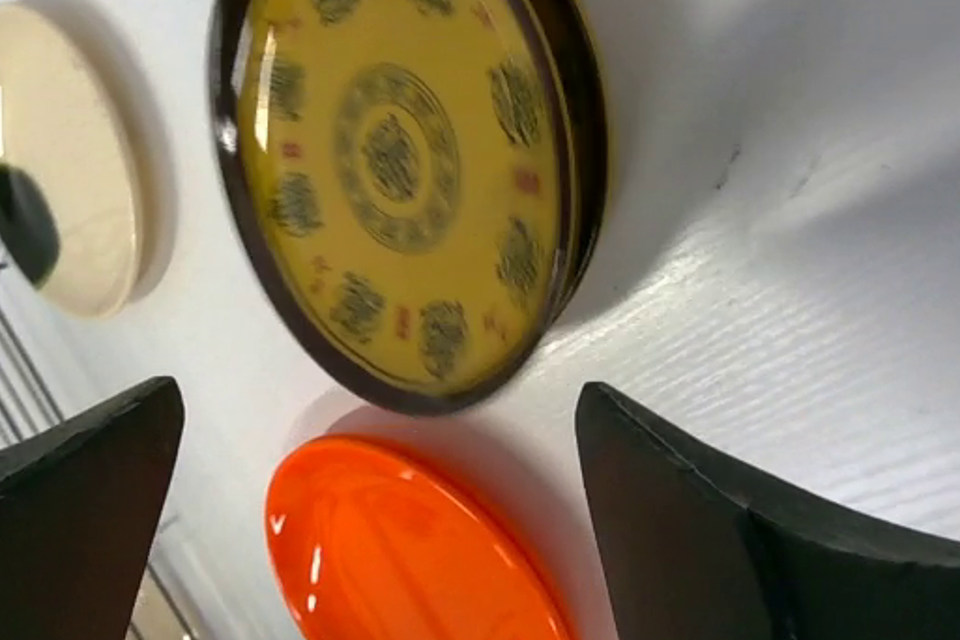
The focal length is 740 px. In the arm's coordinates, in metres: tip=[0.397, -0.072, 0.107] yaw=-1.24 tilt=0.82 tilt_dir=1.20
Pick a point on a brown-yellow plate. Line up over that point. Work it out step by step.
Brown-yellow plate: pixel (407, 83)
Spot straight below the gripper: (532, 308)
Error right in the picture ≈ -0.051 m
Error up in the picture ≈ 0.054 m
Picture right, in the arm's axes = (cos(yaw), sin(yaw)) = (cos(-1.24), sin(-1.24)) = (0.325, -0.946)
Picture up, in the arm's axes = (-sin(yaw), cos(yaw)) = (0.946, 0.325)
Move = error right * picture right + error up * picture up = -0.051 * (0.325, -0.946) + 0.054 * (0.946, 0.325) = (0.035, 0.066) m
New position = tip + move = (0.397, -0.072) + (0.035, 0.066) = (0.432, -0.006) m
Distance to move = sqrt(0.035^2 + 0.066^2) = 0.075 m
Already lined up (within 0.02 m)? 0.075 >= 0.02, so no
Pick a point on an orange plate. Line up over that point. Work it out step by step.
Orange plate: pixel (421, 607)
Spot straight below the gripper: (532, 308)
Error right in the picture ≈ -0.053 m
Error up in the picture ≈ -0.151 m
Picture right, in the arm's axes = (cos(yaw), sin(yaw)) = (cos(-1.24), sin(-1.24)) = (0.325, -0.946)
Picture up, in the arm's axes = (-sin(yaw), cos(yaw)) = (0.946, 0.325)
Move = error right * picture right + error up * picture up = -0.053 * (0.325, -0.946) + (-0.151) * (0.946, 0.325) = (-0.160, 0.001) m
New position = tip + move = (0.397, -0.072) + (-0.160, 0.001) = (0.237, -0.071) m
Distance to move = sqrt((-0.160)^2 + 0.001^2) = 0.160 m
Already lined up (within 0.02 m)? 0.160 >= 0.02, so no
